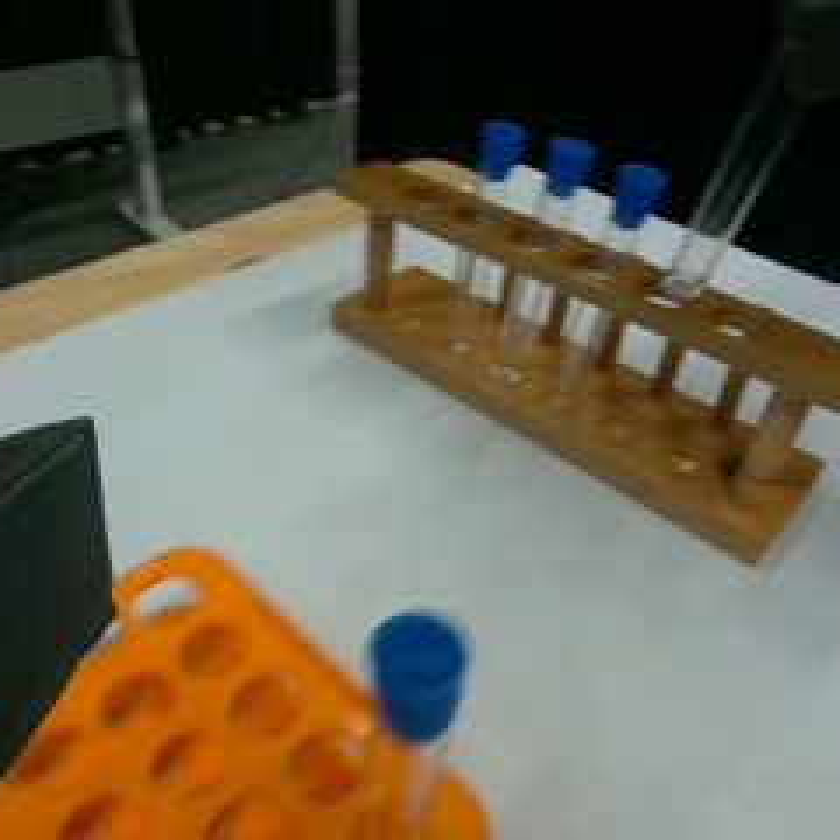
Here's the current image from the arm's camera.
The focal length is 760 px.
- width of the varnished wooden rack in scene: 9 cm
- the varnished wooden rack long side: 23 cm
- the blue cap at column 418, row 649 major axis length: 2 cm
